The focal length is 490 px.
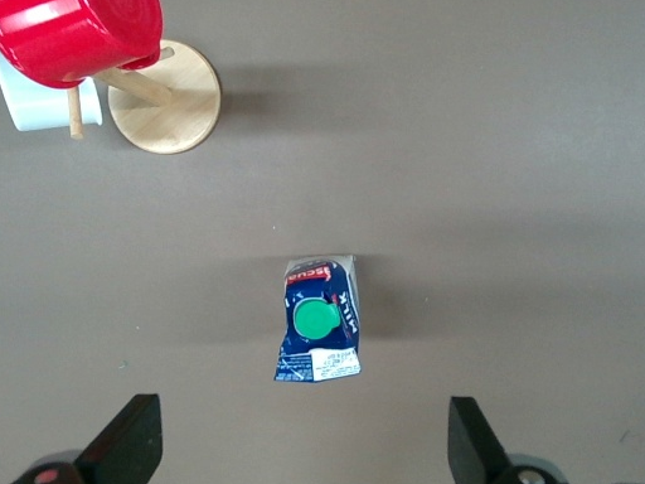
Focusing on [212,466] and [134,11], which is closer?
[134,11]

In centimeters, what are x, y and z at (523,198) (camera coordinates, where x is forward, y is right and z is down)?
(56.1, 23.4, -5.1)

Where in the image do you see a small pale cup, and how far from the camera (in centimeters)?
[30, 96], 39.5 centimeters

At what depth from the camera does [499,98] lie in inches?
21.55

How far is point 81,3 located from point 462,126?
41.3cm

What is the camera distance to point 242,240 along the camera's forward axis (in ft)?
1.90

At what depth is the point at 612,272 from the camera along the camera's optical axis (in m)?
0.57

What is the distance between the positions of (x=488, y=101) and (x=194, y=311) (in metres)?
0.42

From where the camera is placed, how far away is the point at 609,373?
58.4cm

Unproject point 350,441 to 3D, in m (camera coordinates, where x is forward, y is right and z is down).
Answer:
(0.608, 0.036, 0.250)

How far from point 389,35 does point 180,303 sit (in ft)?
1.29

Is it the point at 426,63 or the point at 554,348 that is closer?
the point at 426,63

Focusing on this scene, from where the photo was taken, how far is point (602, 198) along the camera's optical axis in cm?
55.7

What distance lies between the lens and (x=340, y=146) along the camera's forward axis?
56.1 cm

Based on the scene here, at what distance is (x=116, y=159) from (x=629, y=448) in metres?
0.72

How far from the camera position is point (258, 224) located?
576mm

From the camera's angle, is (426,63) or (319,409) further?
(319,409)

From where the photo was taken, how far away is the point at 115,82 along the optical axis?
1.408ft
